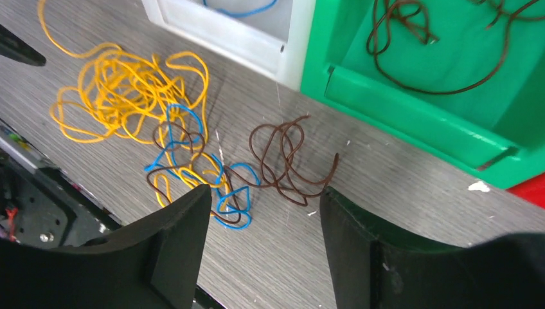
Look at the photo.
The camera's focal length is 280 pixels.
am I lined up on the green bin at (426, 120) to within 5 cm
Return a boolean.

false

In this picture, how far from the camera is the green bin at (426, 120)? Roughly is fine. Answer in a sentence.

Judging by eye, the green bin at (426, 120) is 14 cm from the camera.

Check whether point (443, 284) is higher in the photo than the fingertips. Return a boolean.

False.

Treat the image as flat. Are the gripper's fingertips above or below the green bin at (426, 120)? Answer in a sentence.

The gripper's fingertips appear below the green bin at (426, 120) in the image.

